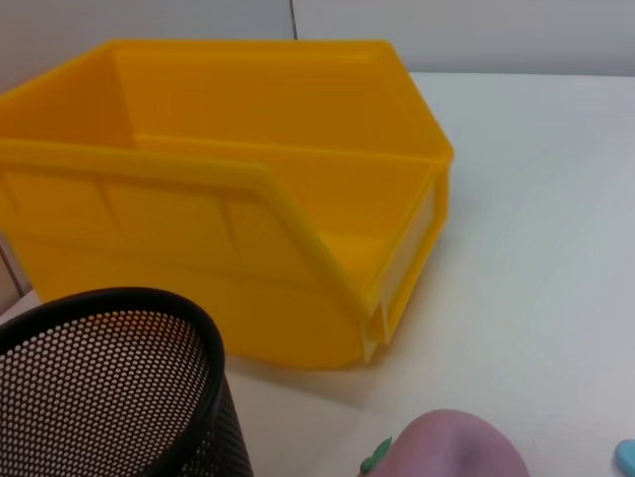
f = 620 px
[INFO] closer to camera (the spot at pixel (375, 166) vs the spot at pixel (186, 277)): spot at pixel (186, 277)
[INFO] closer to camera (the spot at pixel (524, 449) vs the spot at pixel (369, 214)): spot at pixel (524, 449)
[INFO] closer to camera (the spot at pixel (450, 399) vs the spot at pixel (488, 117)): spot at pixel (450, 399)
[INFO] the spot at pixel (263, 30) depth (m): 0.611
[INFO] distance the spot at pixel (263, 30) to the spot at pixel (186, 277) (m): 0.396
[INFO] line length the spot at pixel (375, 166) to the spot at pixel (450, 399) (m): 0.137
